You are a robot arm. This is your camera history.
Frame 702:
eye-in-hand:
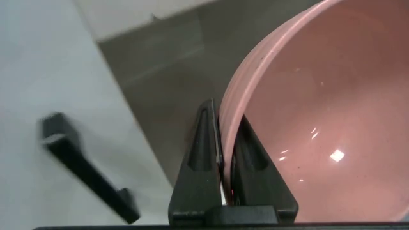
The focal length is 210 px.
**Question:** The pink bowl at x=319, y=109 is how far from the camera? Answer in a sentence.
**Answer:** The camera sees the pink bowl at x=319, y=109 at a depth of 163 millimeters.

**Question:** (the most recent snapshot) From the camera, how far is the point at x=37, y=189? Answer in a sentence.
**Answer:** The distance from the camera to the point at x=37, y=189 is 157 millimeters.

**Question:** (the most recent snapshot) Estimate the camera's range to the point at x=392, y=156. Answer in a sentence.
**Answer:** The camera's distance to the point at x=392, y=156 comes out to 148 millimeters.

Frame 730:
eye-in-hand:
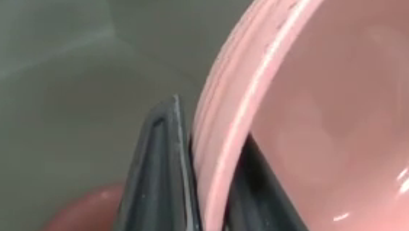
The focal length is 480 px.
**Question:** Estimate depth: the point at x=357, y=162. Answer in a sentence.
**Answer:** The point at x=357, y=162 has a depth from the camera of 176 millimeters.

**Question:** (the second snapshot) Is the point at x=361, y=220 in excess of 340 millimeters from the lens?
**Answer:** no

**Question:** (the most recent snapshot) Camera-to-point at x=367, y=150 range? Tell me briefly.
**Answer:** The scene depth at the point at x=367, y=150 is 177 millimeters.

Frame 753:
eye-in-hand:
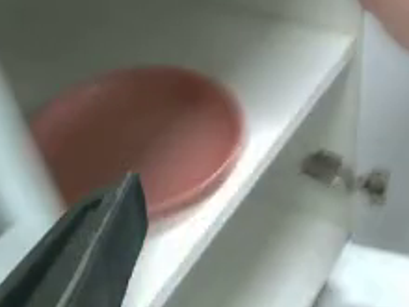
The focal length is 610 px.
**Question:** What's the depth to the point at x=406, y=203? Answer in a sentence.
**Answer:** Measured from the camera, the point at x=406, y=203 is 706 millimeters away.

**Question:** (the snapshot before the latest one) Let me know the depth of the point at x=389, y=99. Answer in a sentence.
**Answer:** Seen from the camera, the point at x=389, y=99 lies at a depth of 173 millimeters.

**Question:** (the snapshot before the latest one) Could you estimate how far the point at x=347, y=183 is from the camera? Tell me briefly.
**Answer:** The scene depth at the point at x=347, y=183 is 176 millimeters.

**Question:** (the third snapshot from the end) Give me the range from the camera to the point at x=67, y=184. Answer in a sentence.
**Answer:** From the lens, the point at x=67, y=184 is about 171 millimeters away.

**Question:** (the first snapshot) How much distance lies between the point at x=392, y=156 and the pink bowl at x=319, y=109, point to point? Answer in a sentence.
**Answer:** The distance from the point at x=392, y=156 to the pink bowl at x=319, y=109 is 59 millimeters.

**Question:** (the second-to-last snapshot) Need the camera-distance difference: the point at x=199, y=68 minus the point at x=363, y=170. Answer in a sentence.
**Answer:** Compared with the point at x=363, y=170, the point at x=199, y=68 is farther from the lens by 436 millimeters.

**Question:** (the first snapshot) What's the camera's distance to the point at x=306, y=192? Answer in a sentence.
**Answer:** The point at x=306, y=192 appears at a camera distance of 158 millimeters.

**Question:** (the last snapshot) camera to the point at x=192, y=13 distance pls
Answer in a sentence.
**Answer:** Along the camera's viewing axis, the point at x=192, y=13 is 679 millimeters out.

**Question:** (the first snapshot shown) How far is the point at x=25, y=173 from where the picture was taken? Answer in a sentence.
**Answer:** The estimated depth of the point at x=25, y=173 from the camera is 148 millimeters.

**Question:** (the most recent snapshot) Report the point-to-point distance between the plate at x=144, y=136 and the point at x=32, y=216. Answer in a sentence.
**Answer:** The distance from the plate at x=144, y=136 to the point at x=32, y=216 is 202 millimeters.

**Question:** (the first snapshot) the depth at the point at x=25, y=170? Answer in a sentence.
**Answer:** The camera's distance to the point at x=25, y=170 comes out to 148 millimeters.

